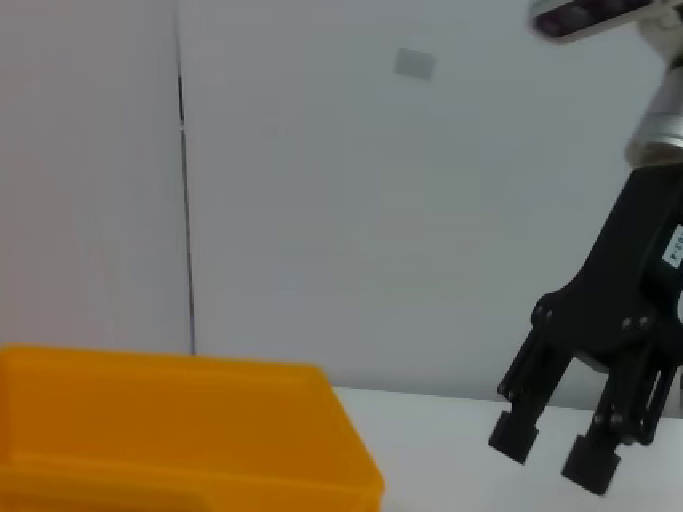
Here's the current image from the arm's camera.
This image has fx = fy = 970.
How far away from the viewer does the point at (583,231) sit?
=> About 72.3cm
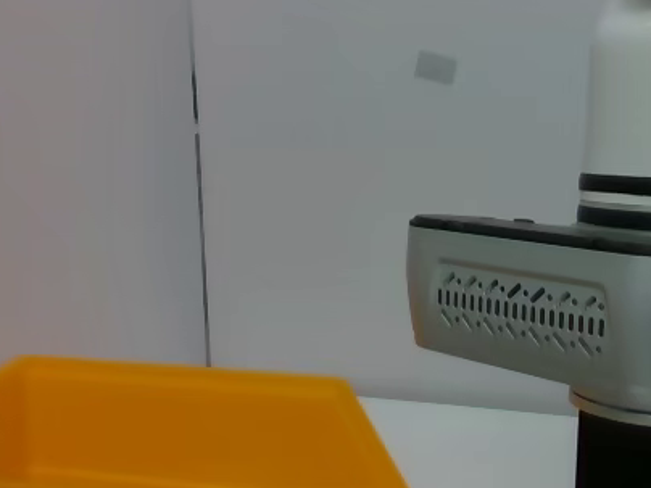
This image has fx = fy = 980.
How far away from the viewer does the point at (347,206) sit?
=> About 76.1cm
